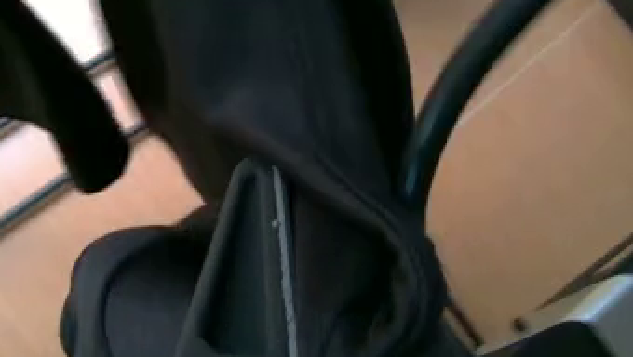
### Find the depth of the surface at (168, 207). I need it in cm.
122.3cm.

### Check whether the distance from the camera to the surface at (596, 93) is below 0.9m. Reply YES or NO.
NO.

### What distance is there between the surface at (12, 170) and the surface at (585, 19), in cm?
132.2cm.

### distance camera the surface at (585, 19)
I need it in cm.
149.2cm.

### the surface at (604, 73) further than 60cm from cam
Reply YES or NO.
YES.

